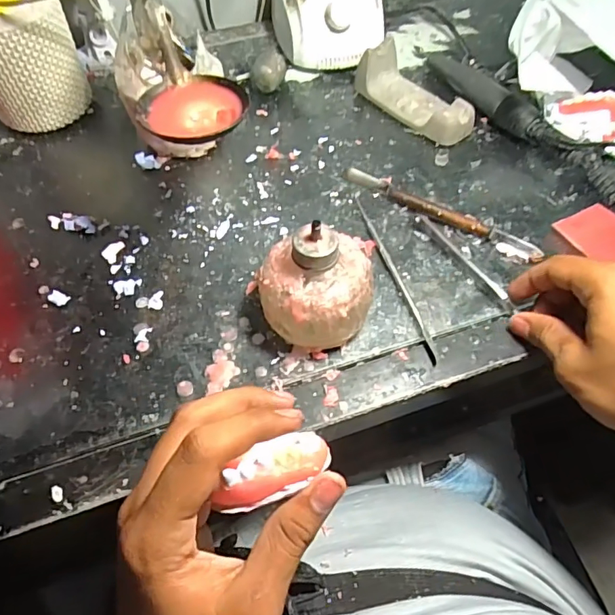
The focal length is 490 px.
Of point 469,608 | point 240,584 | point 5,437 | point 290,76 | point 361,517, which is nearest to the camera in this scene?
point 240,584

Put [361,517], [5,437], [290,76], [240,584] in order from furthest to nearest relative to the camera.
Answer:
1. [290,76]
2. [361,517]
3. [5,437]
4. [240,584]

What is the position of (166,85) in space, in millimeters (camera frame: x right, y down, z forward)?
(-95, -150, 330)

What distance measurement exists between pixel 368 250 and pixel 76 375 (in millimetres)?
229

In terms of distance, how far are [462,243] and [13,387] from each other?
1.116 ft

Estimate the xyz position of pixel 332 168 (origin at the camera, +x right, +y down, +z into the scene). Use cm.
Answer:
(2.2, -12.4, 43.6)

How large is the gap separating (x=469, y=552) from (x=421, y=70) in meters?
0.46

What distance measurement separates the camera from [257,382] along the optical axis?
0.33 metres

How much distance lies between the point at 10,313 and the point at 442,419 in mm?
354

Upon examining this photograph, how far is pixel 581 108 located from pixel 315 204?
27.0 cm

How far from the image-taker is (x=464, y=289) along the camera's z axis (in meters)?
0.36

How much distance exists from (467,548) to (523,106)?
0.36 metres

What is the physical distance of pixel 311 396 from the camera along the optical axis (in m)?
0.32

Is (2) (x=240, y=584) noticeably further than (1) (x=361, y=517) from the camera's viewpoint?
No

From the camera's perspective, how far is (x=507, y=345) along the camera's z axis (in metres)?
0.34

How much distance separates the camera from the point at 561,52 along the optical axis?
469 millimetres

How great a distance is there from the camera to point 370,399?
0.32m

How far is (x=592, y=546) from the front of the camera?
0.92 metres

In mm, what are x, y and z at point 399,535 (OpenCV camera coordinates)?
(61, 150, 321)

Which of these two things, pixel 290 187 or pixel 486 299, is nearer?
pixel 486 299

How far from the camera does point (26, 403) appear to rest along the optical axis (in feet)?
1.04

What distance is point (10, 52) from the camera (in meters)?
0.39

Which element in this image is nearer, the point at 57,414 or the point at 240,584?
the point at 240,584
